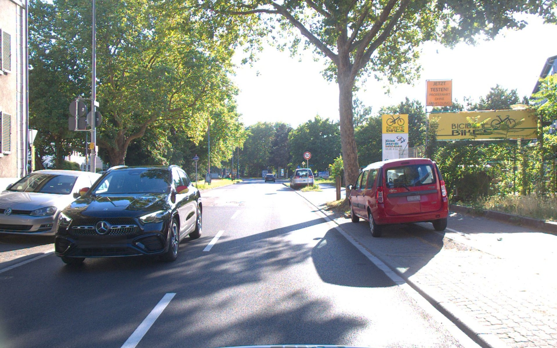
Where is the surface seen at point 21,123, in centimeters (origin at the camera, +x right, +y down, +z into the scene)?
(-1008, -177, 1807)

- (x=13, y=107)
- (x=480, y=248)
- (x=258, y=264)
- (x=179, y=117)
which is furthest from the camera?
(x=179, y=117)

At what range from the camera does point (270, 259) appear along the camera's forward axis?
312 inches

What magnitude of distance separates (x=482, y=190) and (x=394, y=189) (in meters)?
9.11

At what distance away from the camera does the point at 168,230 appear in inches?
305

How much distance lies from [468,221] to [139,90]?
3084cm

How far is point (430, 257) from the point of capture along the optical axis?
7763mm

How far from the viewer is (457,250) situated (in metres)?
8.45

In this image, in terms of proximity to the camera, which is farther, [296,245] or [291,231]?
[291,231]

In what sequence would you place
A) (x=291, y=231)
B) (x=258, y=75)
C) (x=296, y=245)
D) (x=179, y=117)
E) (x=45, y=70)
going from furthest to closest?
(x=179, y=117) > (x=45, y=70) > (x=258, y=75) > (x=291, y=231) > (x=296, y=245)

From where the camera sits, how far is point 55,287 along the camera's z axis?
6.23 meters

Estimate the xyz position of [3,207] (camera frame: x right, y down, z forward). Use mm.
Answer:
(-5745, 715, 9609)

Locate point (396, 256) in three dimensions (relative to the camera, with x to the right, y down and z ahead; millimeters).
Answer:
(1965, 1406, 8092)

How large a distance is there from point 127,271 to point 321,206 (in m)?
12.8

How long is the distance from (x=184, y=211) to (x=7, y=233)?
3.96m

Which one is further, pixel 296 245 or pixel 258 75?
pixel 258 75

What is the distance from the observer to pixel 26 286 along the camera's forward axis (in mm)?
6284

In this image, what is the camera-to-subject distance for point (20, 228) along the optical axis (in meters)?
9.64

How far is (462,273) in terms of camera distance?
655 cm

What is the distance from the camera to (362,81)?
21.3 meters

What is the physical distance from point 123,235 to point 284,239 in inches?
150

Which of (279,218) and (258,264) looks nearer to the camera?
(258,264)

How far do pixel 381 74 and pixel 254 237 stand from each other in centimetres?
1499
